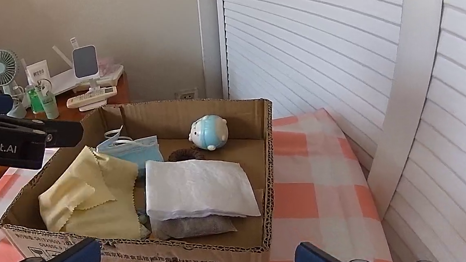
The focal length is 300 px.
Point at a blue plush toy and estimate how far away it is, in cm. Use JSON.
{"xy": [209, 134], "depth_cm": 38.1}
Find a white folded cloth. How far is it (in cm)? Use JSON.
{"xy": [197, 186], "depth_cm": 31.7}
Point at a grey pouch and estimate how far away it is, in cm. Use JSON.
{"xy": [193, 227], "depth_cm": 28.7}
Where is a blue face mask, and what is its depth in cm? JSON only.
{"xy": [136, 148], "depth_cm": 36.6}
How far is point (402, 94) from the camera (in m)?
0.265
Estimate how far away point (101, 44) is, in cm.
88.5
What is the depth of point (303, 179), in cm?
36.2
